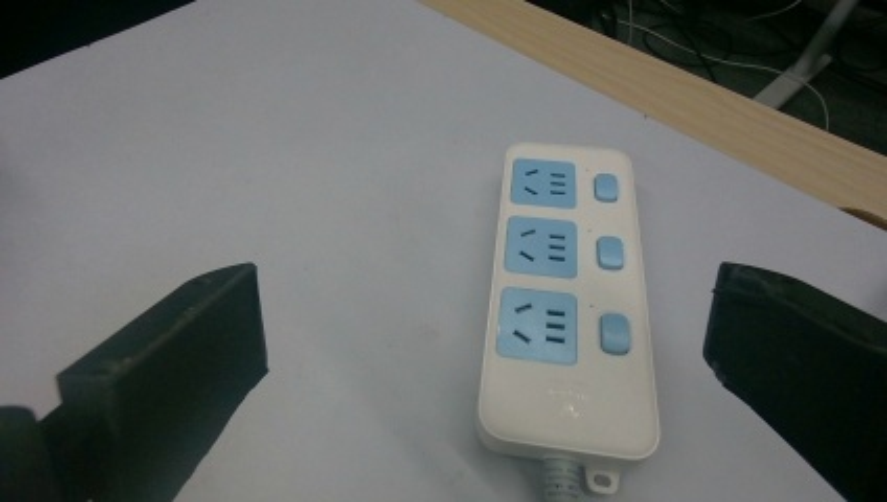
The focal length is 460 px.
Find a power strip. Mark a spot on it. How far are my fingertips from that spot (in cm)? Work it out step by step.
Where the fingertips would meet: pixel (478, 277), depth ≈ 11.2 cm
Power strip: pixel (567, 413), depth ≈ 17.7 cm
Ahead = object depth − fingertip depth = 17.7 − 11.2 = 6.5 cm
Right of the fingertips ≈ 4.0 cm
Down from the fingertips ≈ 5.7 cm
Straight-line distance = √(ahead² + right² + down²) = √(6.5² + 4.0² + 5.7²) = 9.5 cm
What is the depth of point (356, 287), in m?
0.248
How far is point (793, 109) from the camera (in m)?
1.238
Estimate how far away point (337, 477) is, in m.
0.194
